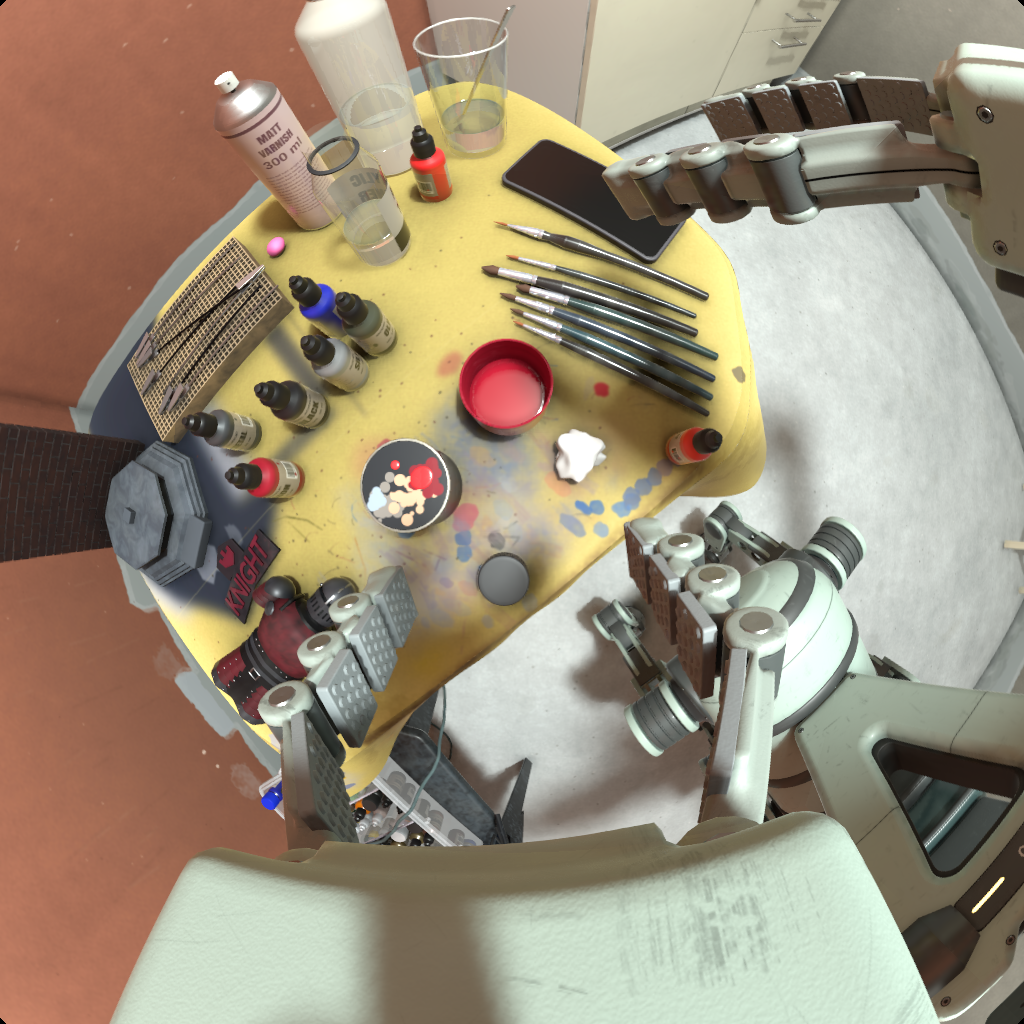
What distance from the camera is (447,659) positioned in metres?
0.337

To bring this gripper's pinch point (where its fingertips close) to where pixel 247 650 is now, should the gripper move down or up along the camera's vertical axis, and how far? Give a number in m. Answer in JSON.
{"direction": "down", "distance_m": 0.089}

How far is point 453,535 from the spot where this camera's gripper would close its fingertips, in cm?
19.1

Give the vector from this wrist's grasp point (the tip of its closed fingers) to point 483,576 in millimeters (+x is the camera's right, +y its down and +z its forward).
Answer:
(-22, 21, 166)

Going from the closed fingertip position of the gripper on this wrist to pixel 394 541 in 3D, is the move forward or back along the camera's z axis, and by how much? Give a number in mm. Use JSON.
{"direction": "forward", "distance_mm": 187}

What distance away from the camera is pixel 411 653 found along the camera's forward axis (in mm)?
337

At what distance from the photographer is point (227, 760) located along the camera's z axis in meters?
0.769

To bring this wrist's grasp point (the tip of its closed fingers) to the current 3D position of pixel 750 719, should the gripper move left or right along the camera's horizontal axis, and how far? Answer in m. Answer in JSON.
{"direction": "right", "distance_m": 0.038}

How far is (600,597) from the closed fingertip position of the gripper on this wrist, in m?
0.910

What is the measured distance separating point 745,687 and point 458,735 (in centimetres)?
113.7

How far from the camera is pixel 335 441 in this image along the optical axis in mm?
333

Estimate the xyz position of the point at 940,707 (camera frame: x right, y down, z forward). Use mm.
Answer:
(445, 203, 258)

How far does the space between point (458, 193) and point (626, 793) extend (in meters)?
1.361

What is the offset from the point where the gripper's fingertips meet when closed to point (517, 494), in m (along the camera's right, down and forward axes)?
(0.003, -0.039, 0.183)

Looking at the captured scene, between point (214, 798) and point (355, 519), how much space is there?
0.891 metres

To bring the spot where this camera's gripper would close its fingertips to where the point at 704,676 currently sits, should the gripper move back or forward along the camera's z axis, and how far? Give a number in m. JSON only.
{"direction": "back", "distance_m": 0.058}

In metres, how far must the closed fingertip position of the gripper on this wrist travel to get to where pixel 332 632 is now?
0.063

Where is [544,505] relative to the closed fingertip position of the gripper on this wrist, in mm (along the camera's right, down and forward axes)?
(23, -31, 182)

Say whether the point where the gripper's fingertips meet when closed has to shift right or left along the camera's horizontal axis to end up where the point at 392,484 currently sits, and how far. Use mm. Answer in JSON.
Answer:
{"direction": "left", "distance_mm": 79}

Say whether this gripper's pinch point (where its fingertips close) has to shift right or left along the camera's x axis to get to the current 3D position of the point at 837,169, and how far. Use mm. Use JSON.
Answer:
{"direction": "right", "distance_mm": 79}
